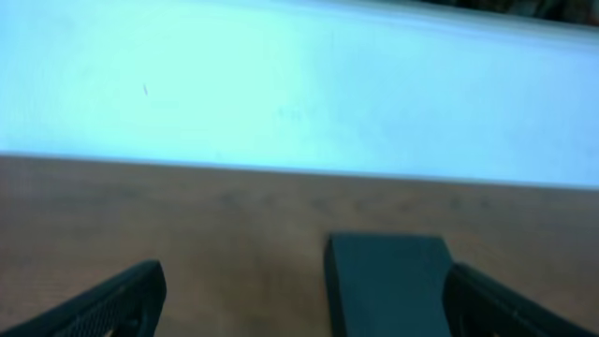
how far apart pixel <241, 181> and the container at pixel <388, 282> 0.388 m
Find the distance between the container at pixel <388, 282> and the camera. 0.457 m
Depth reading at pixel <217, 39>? 0.553 m
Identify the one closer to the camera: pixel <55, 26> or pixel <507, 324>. Pixel <507, 324>
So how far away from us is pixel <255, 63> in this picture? 0.583 m
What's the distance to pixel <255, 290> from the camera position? 0.505 m
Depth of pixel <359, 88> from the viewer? 0.627 m
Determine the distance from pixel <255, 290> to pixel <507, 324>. 0.487 m
